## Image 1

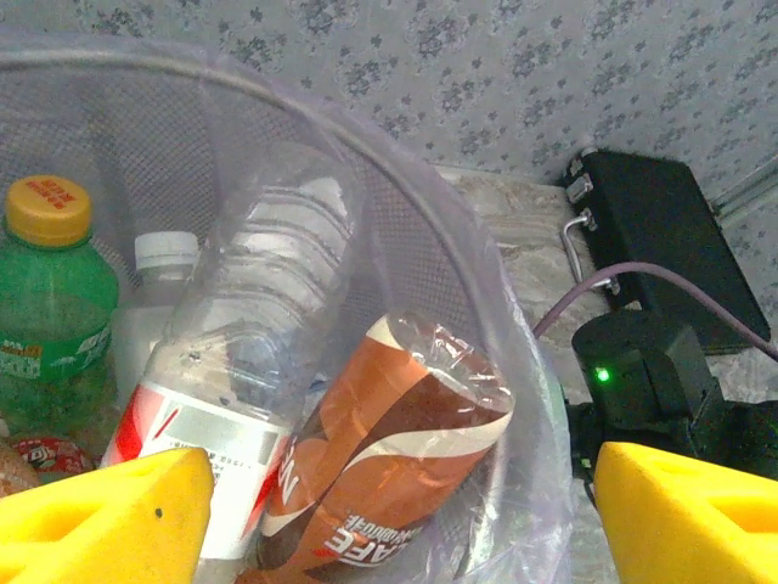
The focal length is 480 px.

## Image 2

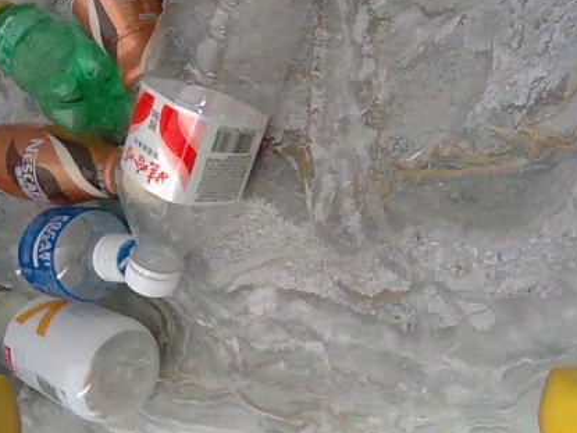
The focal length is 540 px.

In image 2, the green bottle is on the left.
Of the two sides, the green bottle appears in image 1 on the left.
